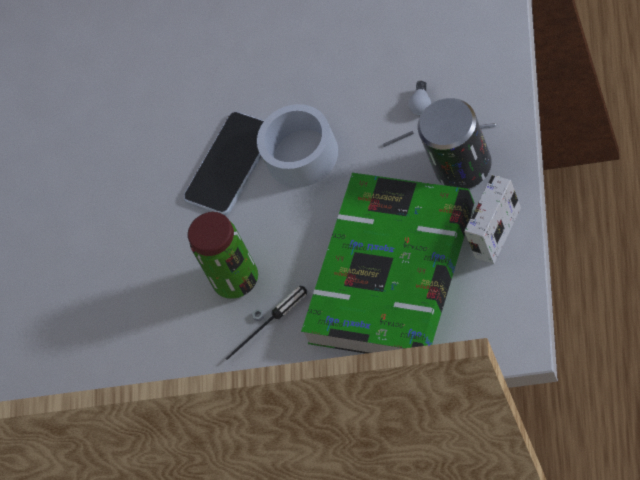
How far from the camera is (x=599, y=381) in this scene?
453.8cm

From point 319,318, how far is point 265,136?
275mm

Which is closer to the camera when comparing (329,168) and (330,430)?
(330,430)

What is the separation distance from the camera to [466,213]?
3729 millimetres

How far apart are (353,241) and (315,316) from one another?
0.363 ft

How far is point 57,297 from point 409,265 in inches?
18.51

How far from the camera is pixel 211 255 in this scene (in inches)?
144.54

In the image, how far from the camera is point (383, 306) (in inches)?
144.60

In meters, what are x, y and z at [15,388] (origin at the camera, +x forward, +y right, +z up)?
(3.783, -0.384, -0.188)

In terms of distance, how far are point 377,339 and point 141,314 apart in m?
0.328

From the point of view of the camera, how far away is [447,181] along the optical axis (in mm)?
3752

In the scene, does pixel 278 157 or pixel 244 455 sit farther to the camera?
pixel 278 157

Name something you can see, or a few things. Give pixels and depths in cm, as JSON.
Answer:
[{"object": "can", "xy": [454, 143], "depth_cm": 367.4}]

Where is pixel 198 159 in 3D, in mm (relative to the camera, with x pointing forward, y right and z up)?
(3885, -158, 104)

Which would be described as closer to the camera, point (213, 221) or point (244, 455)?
point (244, 455)

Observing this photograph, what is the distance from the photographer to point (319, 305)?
369.5cm

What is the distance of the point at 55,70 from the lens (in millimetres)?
4008

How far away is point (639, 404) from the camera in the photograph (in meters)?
4.503
